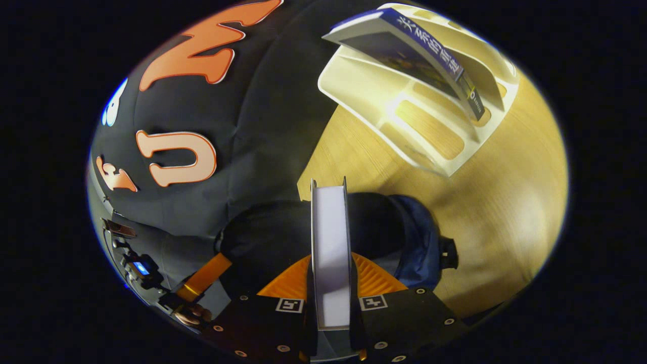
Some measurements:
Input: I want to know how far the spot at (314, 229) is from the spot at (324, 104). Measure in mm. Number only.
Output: 462
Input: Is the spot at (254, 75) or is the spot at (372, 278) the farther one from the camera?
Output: spot at (254, 75)
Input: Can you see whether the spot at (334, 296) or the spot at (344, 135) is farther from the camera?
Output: spot at (344, 135)
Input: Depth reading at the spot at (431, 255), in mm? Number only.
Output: 176
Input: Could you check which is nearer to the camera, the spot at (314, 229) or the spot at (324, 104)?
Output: spot at (314, 229)
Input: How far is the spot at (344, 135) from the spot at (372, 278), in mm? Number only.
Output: 430
